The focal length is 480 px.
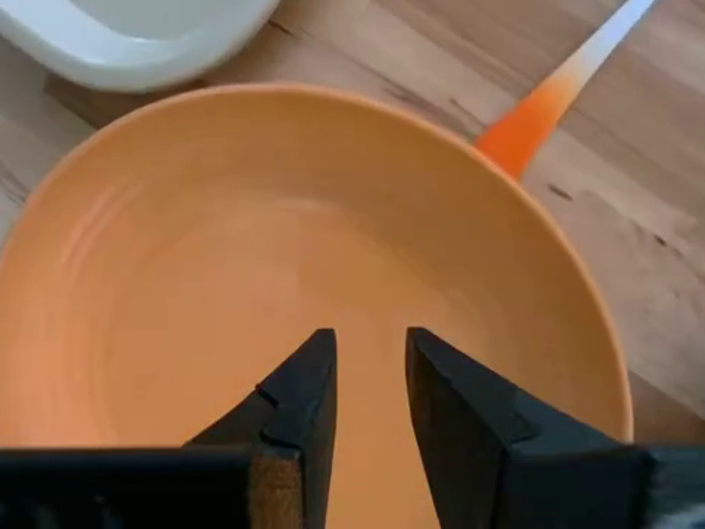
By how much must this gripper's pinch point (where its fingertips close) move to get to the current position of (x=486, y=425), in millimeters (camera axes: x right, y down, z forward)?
(13, 3, -45)

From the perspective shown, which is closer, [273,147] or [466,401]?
[466,401]

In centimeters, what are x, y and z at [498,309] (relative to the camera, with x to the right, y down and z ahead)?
(5.6, 1.7, 18.8)

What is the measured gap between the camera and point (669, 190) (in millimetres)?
178

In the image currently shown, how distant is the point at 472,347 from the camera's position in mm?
197

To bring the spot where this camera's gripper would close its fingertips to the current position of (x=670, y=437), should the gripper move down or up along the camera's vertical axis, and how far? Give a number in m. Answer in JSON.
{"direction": "down", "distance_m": 0.051}

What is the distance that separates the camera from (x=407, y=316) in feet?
0.671

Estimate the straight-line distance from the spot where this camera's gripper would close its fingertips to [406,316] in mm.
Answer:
97

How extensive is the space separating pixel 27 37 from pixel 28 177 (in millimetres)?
66

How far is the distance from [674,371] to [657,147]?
87 mm

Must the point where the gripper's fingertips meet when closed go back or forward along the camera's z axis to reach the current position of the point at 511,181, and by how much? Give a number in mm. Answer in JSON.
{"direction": "forward", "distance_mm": 50}

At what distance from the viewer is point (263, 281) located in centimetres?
21.3

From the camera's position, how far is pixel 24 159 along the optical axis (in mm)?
217

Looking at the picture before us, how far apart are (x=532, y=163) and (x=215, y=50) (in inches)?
4.92

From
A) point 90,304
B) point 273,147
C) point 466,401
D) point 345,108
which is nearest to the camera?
point 466,401

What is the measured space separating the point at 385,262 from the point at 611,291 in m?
0.088

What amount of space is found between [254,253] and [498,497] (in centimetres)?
16.5

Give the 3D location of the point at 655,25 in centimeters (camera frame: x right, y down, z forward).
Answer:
(10.3, -8.1, 16.7)

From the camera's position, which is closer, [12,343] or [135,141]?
[135,141]

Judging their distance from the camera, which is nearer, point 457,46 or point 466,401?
point 466,401

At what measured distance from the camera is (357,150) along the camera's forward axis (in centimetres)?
17.9

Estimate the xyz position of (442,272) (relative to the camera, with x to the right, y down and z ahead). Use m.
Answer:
(0.036, 0.003, 0.195)

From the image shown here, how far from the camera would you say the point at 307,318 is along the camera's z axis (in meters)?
0.213

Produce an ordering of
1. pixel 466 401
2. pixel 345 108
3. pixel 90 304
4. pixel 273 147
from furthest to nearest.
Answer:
pixel 90 304
pixel 273 147
pixel 345 108
pixel 466 401

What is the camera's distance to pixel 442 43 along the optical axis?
179 mm

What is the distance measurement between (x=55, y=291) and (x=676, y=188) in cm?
25.3

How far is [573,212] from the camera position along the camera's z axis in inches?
7.28
